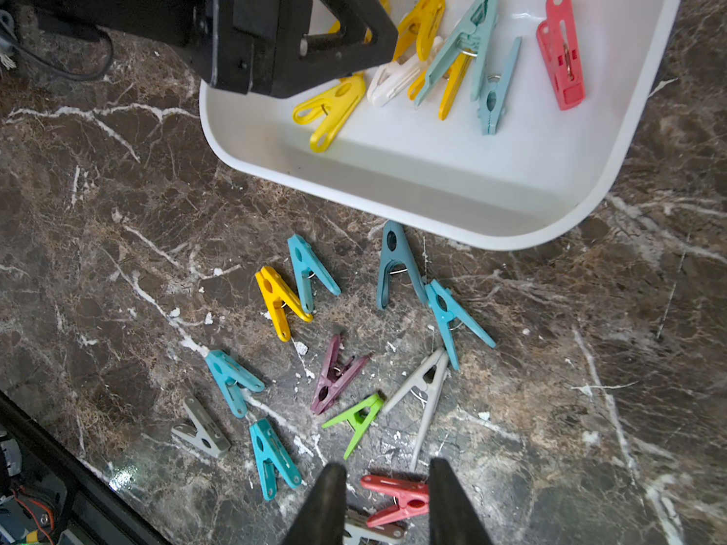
Suppose a coordinate system puts the red clothespin at 557,41 at a lower x than the grey clothespin at 202,435. Toward which image side, right or left, does x increase? Answer in JSON.
=> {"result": "left"}
In a left-right flipped copy of this picture, which side would the yellow clothespin at 277,292 be on relative to the red clothespin at 557,41, right or left? Answer in JSON.
=> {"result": "right"}
Would you need to add to the grey clothespin at 202,435's x-coordinate to reach the centre's x? Answer in JSON.
=> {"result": "yes"}
A scan reads the image's pixels row by row starting from the top. Which does it reach first, the yellow clothespin at 277,292 or the grey clothespin at 202,435? Answer in JSON.
=> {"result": "the yellow clothespin"}
